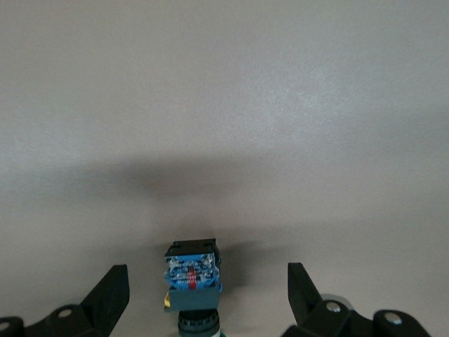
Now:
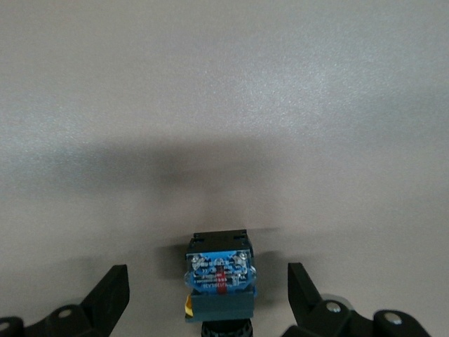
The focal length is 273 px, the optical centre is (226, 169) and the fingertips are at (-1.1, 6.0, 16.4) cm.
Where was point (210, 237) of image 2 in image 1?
[186, 244]
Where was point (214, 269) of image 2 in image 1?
[186, 269]
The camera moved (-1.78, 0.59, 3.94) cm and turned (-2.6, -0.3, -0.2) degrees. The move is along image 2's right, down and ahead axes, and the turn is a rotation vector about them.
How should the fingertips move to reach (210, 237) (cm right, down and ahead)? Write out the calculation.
In image 1: (186, 244)
Lens distortion: small
Corrected for the turn = (186, 244) rotated by (2.6, 0.3, 0.2) degrees = (188, 231)
Disparity in x = 188 - 210 = -22 px
Pixels from centre = 188 - 226 = -38 px
Depth = (focal length * move right - pixels from centre * move ahead) / disparity = (273 * (-1.78) - (-38) * 3.94) / (-22) = (-485.94 - (-149.72)) / (-22) = -336.22 / (-22) = 15.3 cm
Right of the camera = (x - centre x) * depth / focal length = (210 - 226) * 15.3 / 273 = -0.9 cm
Down from the camera = (y - centre y) * depth / focal length = (237 - 169) * 15.3 / 273 = 3.8 cm
Offset = (right, down, depth) - fingertips = (-0.9, 3.8, 15.3) - (-1.1, 6.0, 16.4) = (0.2, -2.2, -1.1) cm
Between the fingers? no
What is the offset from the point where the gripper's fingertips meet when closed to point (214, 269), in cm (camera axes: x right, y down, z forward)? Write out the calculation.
In image 1: (186, 269)
Lens distortion: small
Corrected for the turn = (186, 269) rotated by (2.6, 0.3, 0.2) degrees = (188, 255)
Disparity in x = 188 - 214 = -26 px
Pixels from centre = 188 - 226 = -38 px
Depth = (focal length * move right - pixels from centre * move ahead) / disparity = (273 * (-1.78) - (-38) * 3.94) / (-26) = (-485.94 - (-149.72)) / (-26) = -336.22 / (-26) = 12.9 cm
Right of the camera = (x - centre x) * depth / focal length = (214 - 226) * 12.9 / 273 = -0.6 cm
Down from the camera = (y - centre y) * depth / focal length = (269 - 169) * 12.9 / 273 = 4.7 cm
Offset = (right, down, depth) - fingertips = (-0.6, 4.7, 12.9) - (-1.1, 6.0, 16.4) = (0.5, -1.3, -3.5) cm
Between the fingers? maybe
